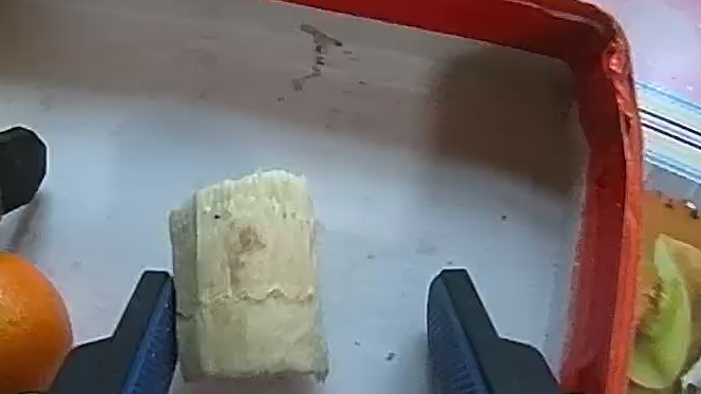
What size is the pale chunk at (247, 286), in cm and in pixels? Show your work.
Real size ≈ 3.4 cm
Edges: (239, 177), (254, 377)
Apparent size = sqrt((254 - 239)^2 + (377 - 177)^2) = 201 px
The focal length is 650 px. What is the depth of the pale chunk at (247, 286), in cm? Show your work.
Depth = focal length * real size / apparent size = 650 * 3.4 / 201 = 11.0 cm
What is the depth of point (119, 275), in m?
0.142
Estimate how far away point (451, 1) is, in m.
0.137
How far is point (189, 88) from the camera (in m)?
0.163
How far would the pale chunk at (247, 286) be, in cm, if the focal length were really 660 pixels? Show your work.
Depth = focal length * real size / apparent size = 660 * 3.4 / 201 = 11.2 cm
